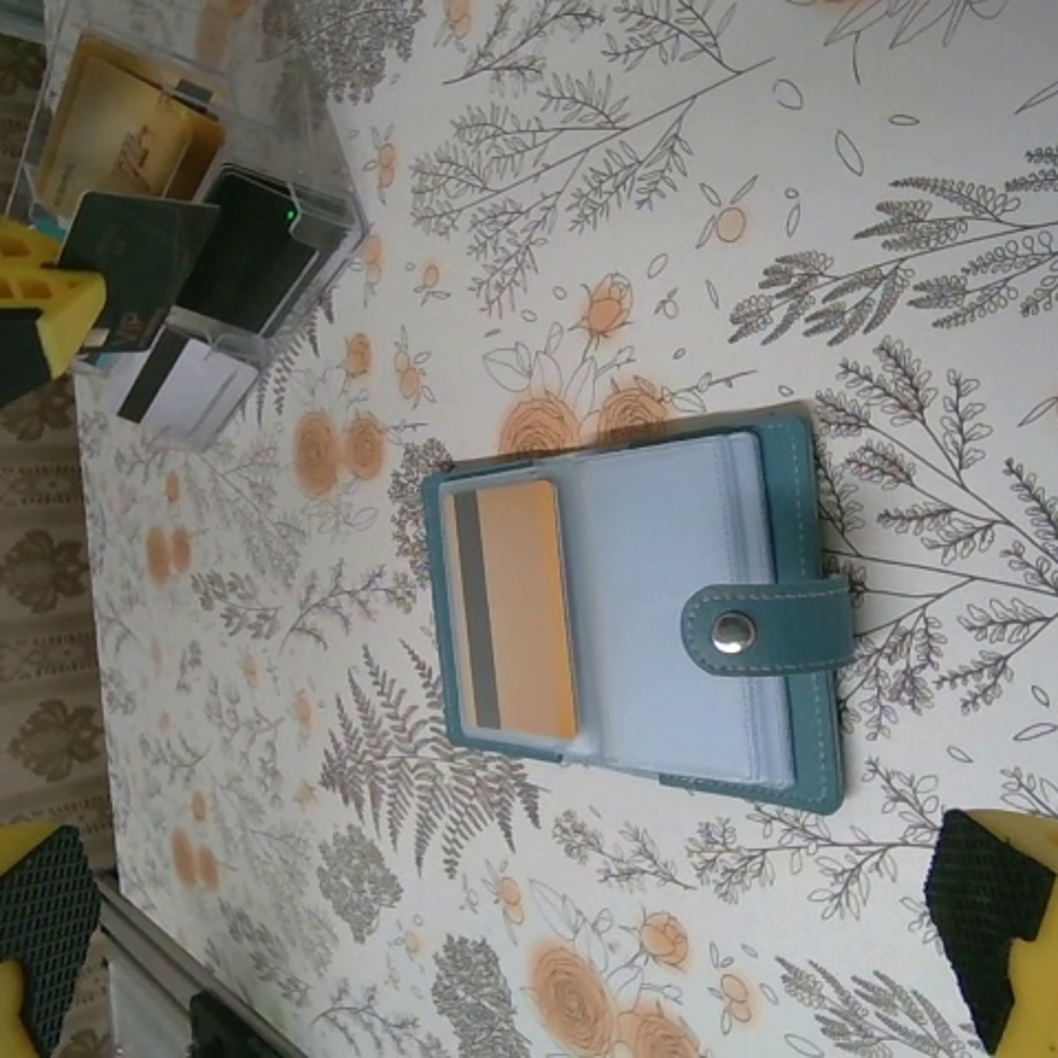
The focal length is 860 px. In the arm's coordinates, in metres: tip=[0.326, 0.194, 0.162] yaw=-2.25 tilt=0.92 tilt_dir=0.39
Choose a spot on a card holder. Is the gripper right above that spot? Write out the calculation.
Card holder: pixel (638, 618)
Spot straight below the gripper: (1005, 658)
Error right in the picture ≈ -0.096 m
Error up in the picture ≈ 0.001 m
Picture right, in the arm's axes = (cos(yaw), sin(yaw)) = (cos(-2.25), sin(-2.25)) = (-0.628, -0.778)
Picture up, in the arm's axes = (-sin(yaw), cos(yaw)) = (0.778, -0.628)
Move = error right × picture right + error up × picture up = -0.096 × (-0.628, -0.778) + 0.001 × (0.778, -0.628) = (0.061, 0.074) m
Target = tip + move = (0.326, 0.194) + (0.061, 0.074) = (0.387, 0.268) m
Length of the move = √(0.061² + 0.074²) = 0.096 m
Lined up (within 0.02 m)? 0.096 ≥ 0.02, so no
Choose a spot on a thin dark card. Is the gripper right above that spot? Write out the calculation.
Thin dark card: pixel (144, 265)
Spot straight below the gripper: (1005, 658)
Error right in the picture ≈ -0.276 m
Error up in the picture ≈ 0.128 m
Picture right, in the arm's axes = (cos(yaw), sin(yaw)) = (cos(-2.25), sin(-2.25)) = (-0.628, -0.778)
Picture up, in the arm's axes = (-sin(yaw), cos(yaw)) = (0.778, -0.628)
Move = error right × picture right + error up × picture up = -0.276 × (-0.628, -0.778) + 0.128 × (0.778, -0.628) = (0.273, 0.134) m
Target = tip + move = (0.326, 0.194) + (0.273, 0.134) = (0.599, 0.328) m
Length of the move = √(0.273² + 0.134²) = 0.304 m
Lined up (within 0.02 m)? 0.304 ≥ 0.02, so no
